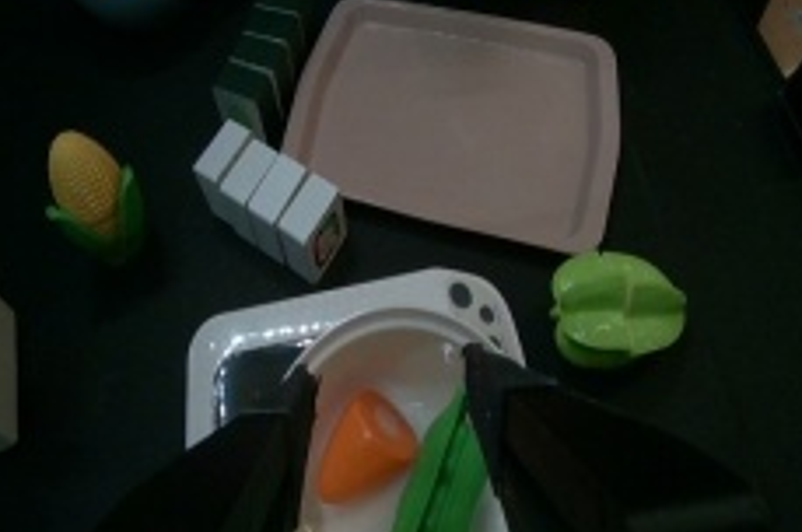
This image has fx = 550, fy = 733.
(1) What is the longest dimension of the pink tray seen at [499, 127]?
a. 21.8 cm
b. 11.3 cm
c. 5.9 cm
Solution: a
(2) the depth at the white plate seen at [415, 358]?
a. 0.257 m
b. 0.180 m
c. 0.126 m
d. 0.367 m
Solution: a
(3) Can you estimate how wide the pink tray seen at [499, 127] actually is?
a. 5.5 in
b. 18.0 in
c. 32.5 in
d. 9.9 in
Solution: a
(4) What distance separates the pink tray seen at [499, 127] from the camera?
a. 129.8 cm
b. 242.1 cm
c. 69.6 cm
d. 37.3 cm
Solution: d
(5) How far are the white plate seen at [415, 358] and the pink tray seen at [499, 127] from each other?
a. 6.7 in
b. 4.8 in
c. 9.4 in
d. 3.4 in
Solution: a
